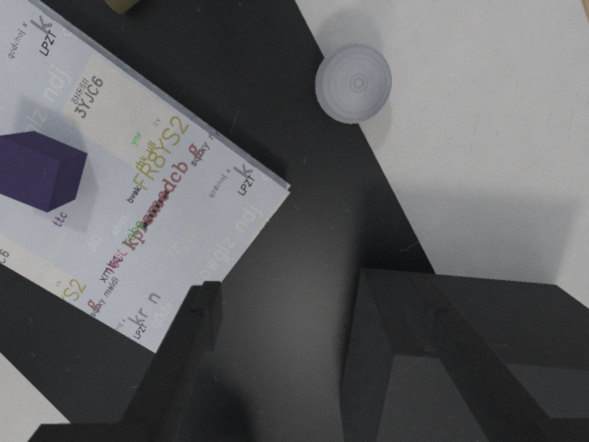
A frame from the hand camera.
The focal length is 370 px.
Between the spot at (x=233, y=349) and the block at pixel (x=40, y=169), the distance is seventeen centimetres.
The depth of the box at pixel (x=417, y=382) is seventeen centimetres.
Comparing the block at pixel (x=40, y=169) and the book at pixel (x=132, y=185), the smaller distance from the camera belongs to the block.
